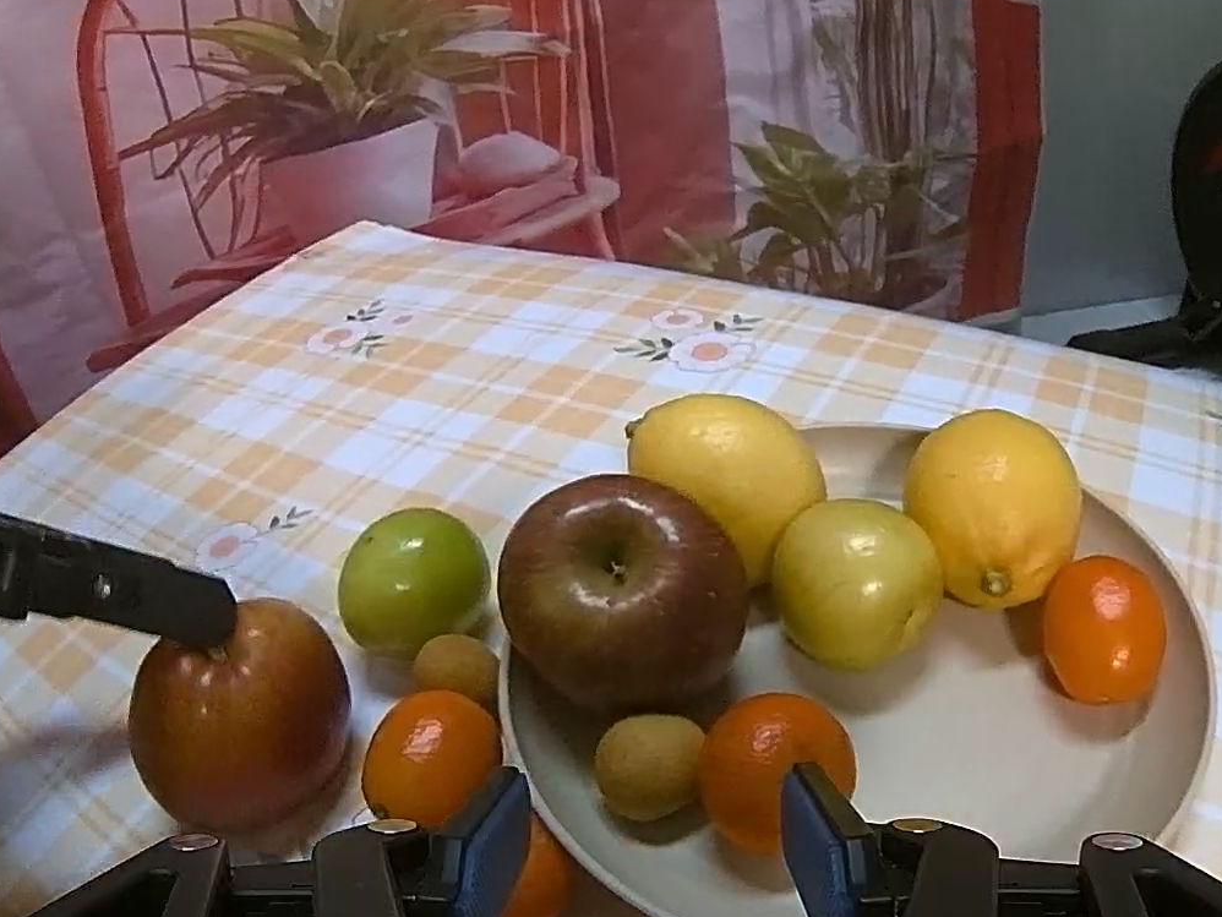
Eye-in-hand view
Question: Which side of the green apple located at column 412, row 582 needs a block so the dark red apple located at column 622, row 590 can't slide sideways into it, right or left, from the camera's view?
Answer: right

Question: If the robot finishes with the green apple located at column 412, row 582 and moves on to the dark red apple located at column 622, row 590, is its sideways motion in the image to the left or right?
Answer: right

